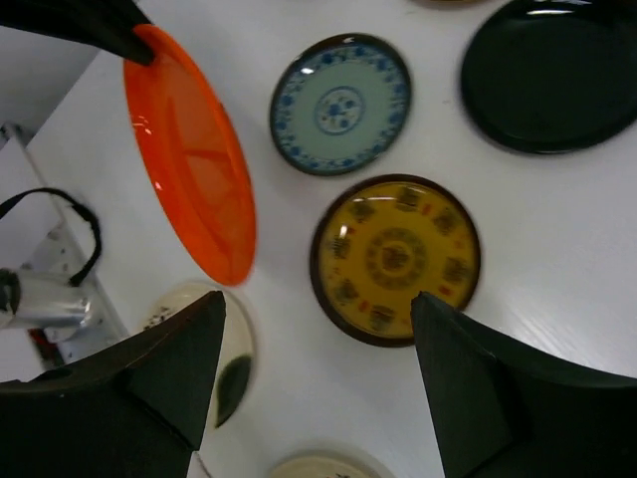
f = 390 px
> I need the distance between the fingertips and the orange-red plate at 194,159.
The gap is 6 inches.
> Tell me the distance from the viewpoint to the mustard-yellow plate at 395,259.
14 inches or so.
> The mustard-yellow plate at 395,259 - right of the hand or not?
yes
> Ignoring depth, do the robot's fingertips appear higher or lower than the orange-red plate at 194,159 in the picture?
In the picture, the robot's fingertips appear lower than the orange-red plate at 194,159.
